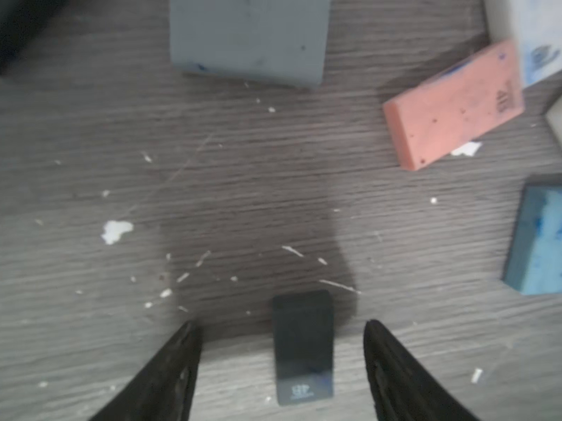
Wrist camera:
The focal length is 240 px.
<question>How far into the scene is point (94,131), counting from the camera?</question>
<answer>About 2.8in.</answer>
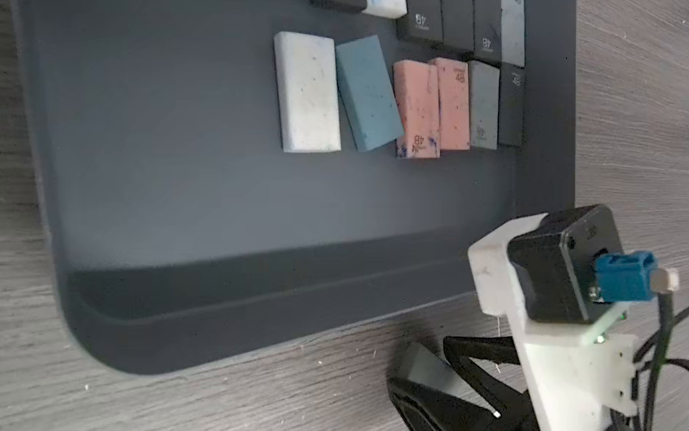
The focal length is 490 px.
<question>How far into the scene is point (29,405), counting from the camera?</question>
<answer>About 6.9in.</answer>
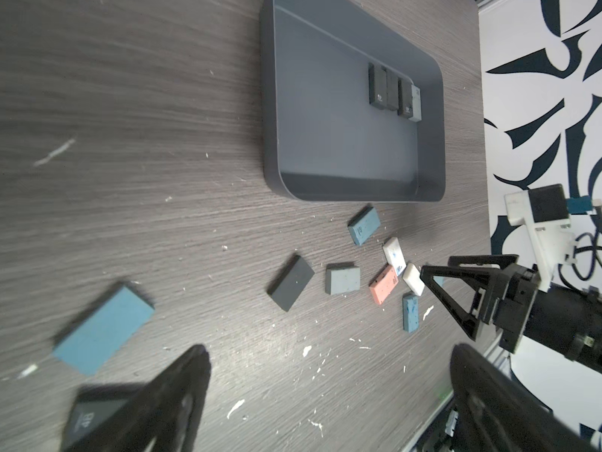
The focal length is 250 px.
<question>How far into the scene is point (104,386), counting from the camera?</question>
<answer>About 7.0in.</answer>
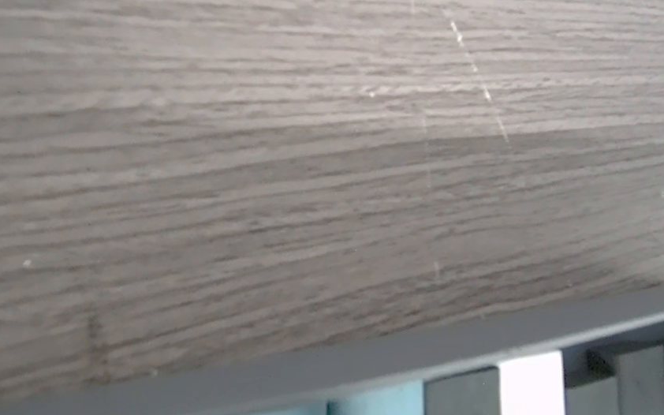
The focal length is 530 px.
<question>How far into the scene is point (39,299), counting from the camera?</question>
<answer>About 3.2in.</answer>
